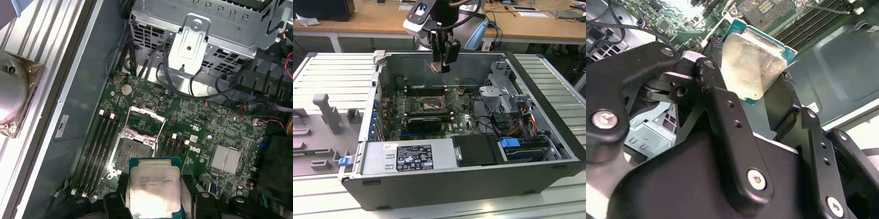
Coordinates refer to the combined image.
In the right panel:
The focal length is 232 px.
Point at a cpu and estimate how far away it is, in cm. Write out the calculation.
Location: (750, 66)
Edges: (722, 49), (776, 78)
Apparent size = sqrt((776 - 722)^2 + (78 - 49)^2) = 61 px
True size ≈ 4.0 cm
Depth = focal length * true size / apparent size = 232 * 4.0 / 61 = 15.2 cm
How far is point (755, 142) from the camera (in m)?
0.075
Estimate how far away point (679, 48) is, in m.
0.341
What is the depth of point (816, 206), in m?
0.065
